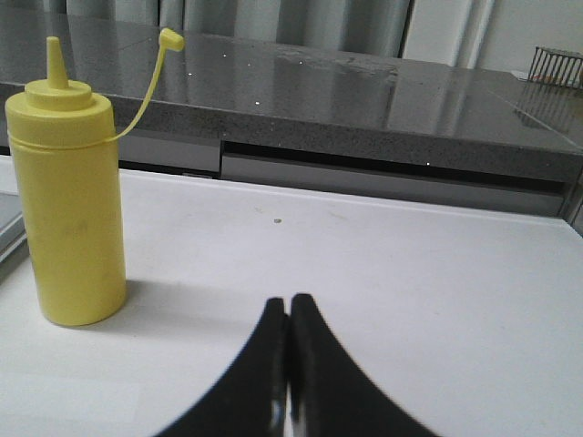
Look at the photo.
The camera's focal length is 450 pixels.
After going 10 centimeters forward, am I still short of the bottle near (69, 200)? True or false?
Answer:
True
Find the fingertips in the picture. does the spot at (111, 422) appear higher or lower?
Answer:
Lower
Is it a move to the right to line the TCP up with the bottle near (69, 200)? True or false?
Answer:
False
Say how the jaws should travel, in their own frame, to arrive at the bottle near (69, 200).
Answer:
Left 14.4 centimeters / down 2.6 centimeters / forward 17.3 centimeters
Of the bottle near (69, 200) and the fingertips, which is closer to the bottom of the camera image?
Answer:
The fingertips
